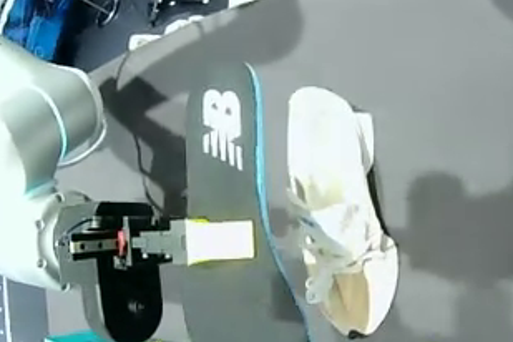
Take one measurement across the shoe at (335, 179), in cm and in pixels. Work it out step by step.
Actual span ≈ 27.5 cm
Endpoints: (320, 88), (361, 334)
Span in the image = √((361 − 320)² + (334 − 88)²) = 249 px
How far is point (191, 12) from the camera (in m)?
1.562
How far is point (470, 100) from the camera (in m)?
0.399
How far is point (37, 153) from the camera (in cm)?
27.1
